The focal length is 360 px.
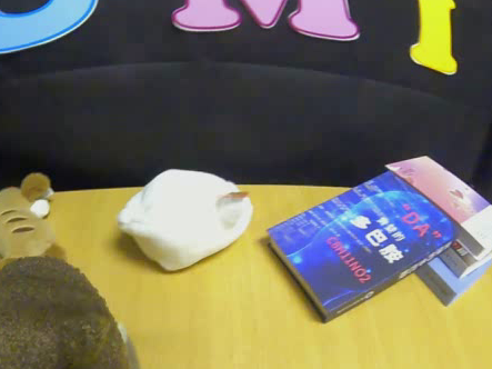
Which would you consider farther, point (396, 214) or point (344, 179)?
point (344, 179)

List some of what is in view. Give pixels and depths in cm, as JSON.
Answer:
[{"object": "brown fuzzy shoe", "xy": [37, 354], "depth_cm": 9.8}, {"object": "small tan plush toy", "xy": [16, 219], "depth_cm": 47.4}]

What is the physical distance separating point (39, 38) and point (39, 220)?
370 mm

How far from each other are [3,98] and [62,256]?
14.65 inches

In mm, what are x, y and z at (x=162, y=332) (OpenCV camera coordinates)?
(-96, 207, 402)

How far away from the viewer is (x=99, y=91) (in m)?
0.607

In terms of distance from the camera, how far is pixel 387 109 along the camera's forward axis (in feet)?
2.477

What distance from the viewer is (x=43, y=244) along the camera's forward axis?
461 mm

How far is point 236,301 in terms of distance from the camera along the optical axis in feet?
1.514

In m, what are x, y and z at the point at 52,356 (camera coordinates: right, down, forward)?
(-0.066, 0.068, 0.100)

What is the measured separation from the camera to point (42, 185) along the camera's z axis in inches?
22.51

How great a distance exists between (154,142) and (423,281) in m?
0.554

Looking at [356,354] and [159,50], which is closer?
[356,354]

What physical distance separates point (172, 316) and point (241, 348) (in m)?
0.102

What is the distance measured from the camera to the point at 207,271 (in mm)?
504

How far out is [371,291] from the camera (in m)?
0.451

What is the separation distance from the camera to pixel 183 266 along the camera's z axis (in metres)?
0.488

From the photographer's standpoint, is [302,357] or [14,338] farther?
[302,357]
